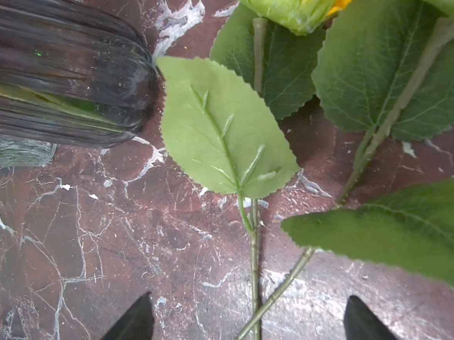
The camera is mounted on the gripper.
Which side of the stem at column 447, row 27 do I nudge, right or left, so it ends up closer to the middle of the image?
right
With the camera held level facing north, which way from centre lies the big leaf at column 377, row 37, east or west?
east
After a 180-degree roll of the camera about its lens axis, is the big leaf at column 377, row 37 pictured to the right or left of the stem at column 447, row 27?
right
